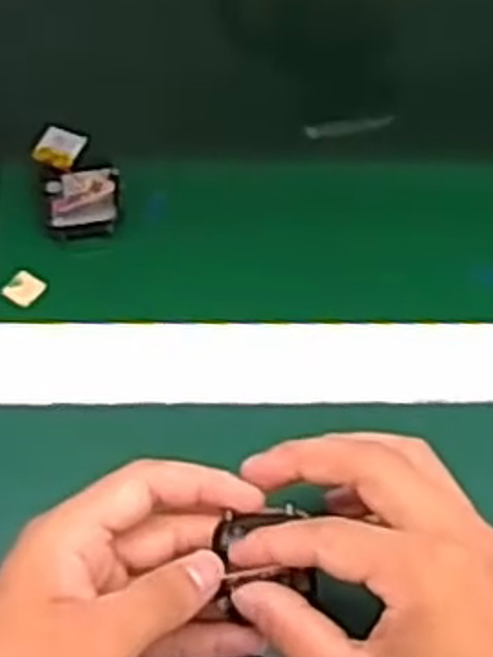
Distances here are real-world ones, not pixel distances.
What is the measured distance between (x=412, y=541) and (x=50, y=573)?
12.3 cm

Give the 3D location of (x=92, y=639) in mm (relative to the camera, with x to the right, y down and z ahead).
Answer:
(-50, 101, 360)

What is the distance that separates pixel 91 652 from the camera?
359 mm

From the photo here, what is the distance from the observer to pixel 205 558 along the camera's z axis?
0.405m

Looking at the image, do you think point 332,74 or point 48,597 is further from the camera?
point 332,74

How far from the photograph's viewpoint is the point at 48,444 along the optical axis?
479mm

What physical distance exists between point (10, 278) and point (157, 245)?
7.0 centimetres

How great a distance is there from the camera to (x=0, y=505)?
46.7 cm

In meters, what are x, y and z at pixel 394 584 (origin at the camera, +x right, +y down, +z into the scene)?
(0.047, 0.082, 0.356)

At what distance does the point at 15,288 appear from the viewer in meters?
0.525

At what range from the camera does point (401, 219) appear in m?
0.546

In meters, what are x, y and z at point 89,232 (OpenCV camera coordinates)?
(-0.075, -0.045, 0.539)

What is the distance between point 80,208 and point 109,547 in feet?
0.639

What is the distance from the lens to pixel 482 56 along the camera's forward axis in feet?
3.622

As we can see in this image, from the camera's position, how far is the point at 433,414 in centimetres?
49.2

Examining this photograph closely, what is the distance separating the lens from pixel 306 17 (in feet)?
3.671

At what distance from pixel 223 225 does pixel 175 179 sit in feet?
0.103

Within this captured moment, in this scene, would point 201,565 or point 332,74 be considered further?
point 332,74

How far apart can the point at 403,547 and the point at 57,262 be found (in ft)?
0.809

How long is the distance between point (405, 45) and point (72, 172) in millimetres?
641
